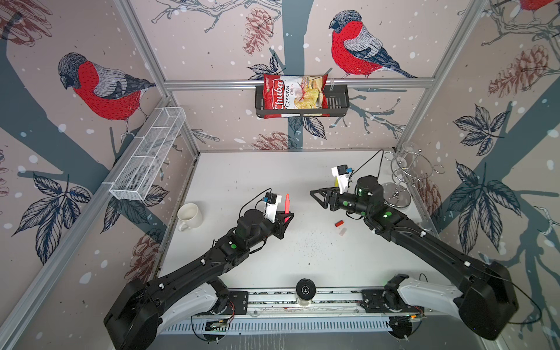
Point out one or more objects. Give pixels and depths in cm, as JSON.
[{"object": "white ceramic mug", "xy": [190, 216], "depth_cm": 87.4}, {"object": "aluminium frame crossbar", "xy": [168, 84], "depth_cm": 93.7}, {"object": "red cassava chips bag", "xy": [281, 91], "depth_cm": 89.1}, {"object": "white wire mesh shelf", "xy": [136, 178], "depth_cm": 71.7}, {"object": "chrome spiral glass holder", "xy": [406, 167], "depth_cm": 98.2}, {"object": "black round knob on rail", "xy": [305, 288], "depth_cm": 67.2}]
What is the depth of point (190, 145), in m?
1.207
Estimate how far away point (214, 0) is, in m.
0.749
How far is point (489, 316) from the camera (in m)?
0.388
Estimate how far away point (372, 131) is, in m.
1.186
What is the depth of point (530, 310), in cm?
59.0
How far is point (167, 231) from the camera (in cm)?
97.8
